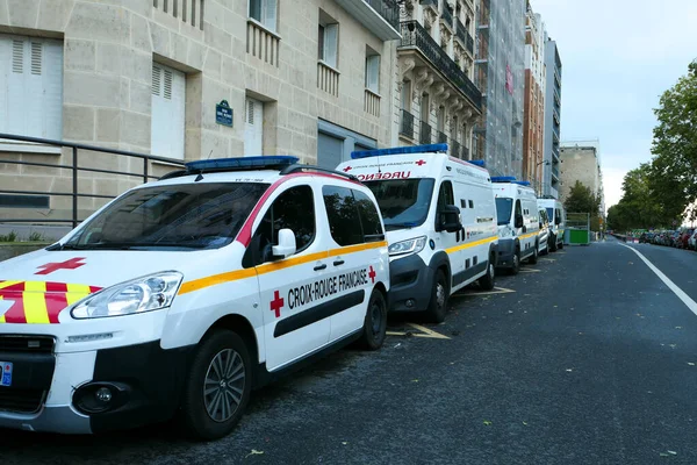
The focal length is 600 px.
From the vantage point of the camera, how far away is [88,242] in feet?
14.4

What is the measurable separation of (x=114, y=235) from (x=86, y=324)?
133 cm

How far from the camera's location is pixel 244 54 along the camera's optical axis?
13.1 meters

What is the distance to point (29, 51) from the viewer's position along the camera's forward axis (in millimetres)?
9930

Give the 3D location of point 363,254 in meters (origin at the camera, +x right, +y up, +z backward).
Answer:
(0.14, -0.21, -5.91)

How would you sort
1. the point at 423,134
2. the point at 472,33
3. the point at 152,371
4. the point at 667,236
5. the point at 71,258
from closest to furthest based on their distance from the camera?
1. the point at 152,371
2. the point at 71,258
3. the point at 423,134
4. the point at 472,33
5. the point at 667,236

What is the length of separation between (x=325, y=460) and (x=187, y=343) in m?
1.06

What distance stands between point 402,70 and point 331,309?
18169mm

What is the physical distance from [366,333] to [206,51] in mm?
7923

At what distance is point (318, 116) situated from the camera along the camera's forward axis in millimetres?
16250

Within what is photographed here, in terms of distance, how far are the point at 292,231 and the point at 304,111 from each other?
11.6 meters

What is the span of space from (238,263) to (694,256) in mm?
29836

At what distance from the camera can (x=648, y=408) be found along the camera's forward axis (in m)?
4.59

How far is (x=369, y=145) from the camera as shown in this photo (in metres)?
19.9

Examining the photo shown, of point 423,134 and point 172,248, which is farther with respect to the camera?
point 423,134

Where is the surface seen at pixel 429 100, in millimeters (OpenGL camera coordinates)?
(3509, 5731, -26281)

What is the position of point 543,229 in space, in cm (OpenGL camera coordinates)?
(706, 11, -2194)

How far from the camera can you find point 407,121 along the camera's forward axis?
22.8 metres

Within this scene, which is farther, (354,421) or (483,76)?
(483,76)

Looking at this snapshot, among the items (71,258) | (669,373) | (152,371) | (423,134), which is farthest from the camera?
(423,134)

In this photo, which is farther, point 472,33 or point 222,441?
point 472,33

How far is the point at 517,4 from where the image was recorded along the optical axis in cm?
5366

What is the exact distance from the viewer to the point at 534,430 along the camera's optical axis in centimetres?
409
